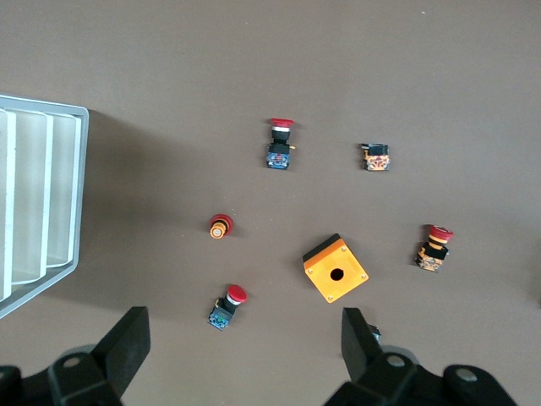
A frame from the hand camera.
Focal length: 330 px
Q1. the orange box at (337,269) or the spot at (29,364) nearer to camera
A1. the orange box at (337,269)

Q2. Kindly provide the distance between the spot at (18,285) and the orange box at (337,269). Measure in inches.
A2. 18.7 inches

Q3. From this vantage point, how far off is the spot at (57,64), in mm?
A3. 517 millimeters

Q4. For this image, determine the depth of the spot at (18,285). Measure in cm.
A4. 46.7 centimeters

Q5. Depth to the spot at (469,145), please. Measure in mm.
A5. 538 millimeters

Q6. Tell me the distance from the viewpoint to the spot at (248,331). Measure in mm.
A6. 616 millimeters

